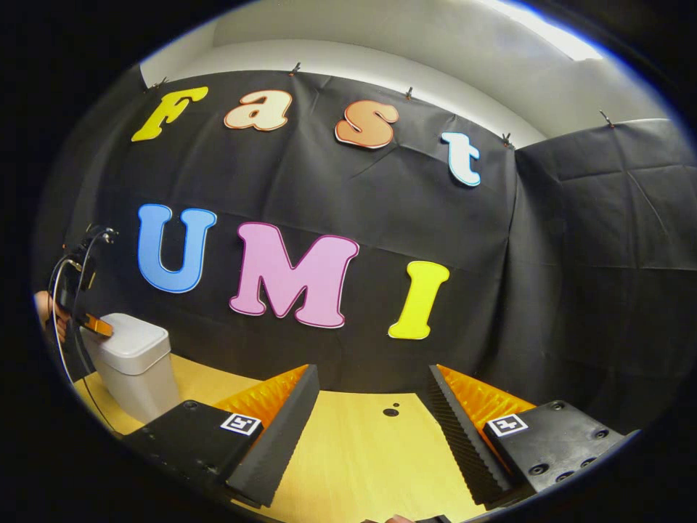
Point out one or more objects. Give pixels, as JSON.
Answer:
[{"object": "bin", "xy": [134, 367]}]

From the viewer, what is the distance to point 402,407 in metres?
0.65

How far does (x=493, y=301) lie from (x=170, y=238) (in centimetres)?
117.1

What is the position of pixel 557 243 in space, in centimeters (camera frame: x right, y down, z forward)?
(74.5, -8.1, 58.2)

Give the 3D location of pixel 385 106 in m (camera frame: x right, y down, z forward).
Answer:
(0.126, -0.688, 0.709)

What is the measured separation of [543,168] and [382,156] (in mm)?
724

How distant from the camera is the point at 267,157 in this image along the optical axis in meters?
0.61

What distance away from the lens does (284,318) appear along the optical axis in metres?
0.65

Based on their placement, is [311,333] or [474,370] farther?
[474,370]

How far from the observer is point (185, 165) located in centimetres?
56.1

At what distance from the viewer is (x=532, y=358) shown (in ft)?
1.78

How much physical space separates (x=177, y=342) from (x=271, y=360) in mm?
373

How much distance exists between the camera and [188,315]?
613 mm

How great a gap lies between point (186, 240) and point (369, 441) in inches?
33.16

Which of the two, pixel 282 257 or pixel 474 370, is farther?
pixel 474 370

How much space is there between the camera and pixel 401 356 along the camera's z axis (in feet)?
2.38

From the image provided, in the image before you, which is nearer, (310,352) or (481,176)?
(310,352)

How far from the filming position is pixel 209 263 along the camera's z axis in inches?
23.81
